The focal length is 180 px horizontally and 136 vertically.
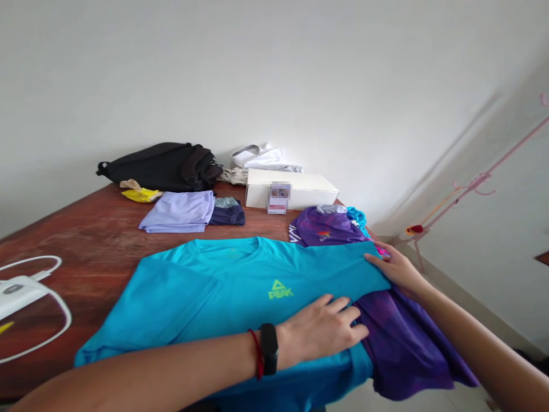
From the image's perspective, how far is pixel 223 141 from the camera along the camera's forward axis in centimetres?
102.1

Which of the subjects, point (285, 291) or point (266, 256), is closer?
point (285, 291)

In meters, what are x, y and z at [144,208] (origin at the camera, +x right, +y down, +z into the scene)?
(-0.441, 0.010, 0.586)

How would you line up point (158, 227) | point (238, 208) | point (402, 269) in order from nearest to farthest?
1. point (402, 269)
2. point (158, 227)
3. point (238, 208)

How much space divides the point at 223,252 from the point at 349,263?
12.05 inches

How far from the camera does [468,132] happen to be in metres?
1.016

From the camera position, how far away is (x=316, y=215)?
24.07 inches

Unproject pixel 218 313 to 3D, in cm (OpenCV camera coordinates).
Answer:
(-10.0, 25.1, 31.4)

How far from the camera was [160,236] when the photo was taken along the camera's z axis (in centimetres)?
47.6

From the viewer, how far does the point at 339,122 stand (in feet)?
3.353

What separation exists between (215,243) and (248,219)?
0.172 m

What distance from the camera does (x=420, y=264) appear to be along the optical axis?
1.533 m

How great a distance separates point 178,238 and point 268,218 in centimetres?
29.1

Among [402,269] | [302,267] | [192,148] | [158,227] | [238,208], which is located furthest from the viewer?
[192,148]

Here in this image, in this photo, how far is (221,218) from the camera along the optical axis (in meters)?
0.549

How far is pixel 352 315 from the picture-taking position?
298mm

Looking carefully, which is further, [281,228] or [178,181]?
[178,181]

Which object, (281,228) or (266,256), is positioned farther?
(281,228)

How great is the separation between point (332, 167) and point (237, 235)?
3.095 ft

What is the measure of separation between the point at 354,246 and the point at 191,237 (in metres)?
0.441

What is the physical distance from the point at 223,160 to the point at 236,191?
0.382 m

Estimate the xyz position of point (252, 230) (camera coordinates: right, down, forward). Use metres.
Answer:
(-0.069, 0.097, 0.544)

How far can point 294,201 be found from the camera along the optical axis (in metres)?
0.651
